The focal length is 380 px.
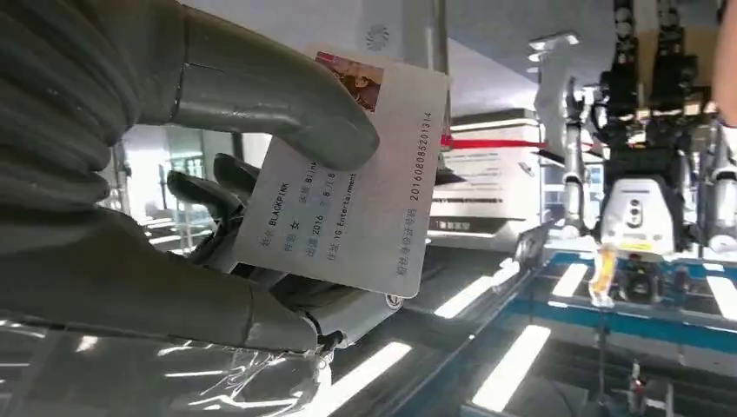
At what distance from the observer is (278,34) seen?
2691 millimetres

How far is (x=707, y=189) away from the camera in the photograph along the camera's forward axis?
1766 mm

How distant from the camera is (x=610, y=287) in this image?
2003 millimetres

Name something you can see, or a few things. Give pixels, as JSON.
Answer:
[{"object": "white printed card", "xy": [348, 200]}]

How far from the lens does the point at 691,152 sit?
1.844 metres

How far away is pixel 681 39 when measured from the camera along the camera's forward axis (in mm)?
1859
